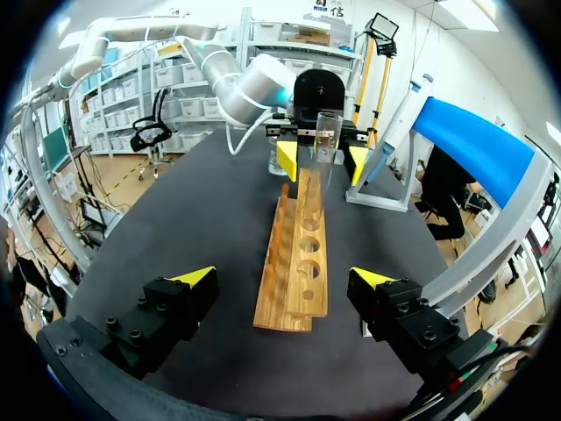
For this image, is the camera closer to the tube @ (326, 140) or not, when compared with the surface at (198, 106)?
Yes.
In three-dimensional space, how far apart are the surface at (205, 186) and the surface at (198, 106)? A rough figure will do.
approx 69 in
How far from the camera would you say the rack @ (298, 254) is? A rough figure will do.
The camera is 7 in from the rack @ (298, 254).
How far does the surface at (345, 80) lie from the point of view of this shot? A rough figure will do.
I'd say 55 in.
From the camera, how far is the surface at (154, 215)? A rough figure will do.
12 in or so.
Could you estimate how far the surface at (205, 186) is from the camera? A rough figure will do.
Estimated at 16 in.
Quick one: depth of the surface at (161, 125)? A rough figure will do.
Around 56 in.
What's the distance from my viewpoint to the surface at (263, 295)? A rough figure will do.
Estimated at 8 in.
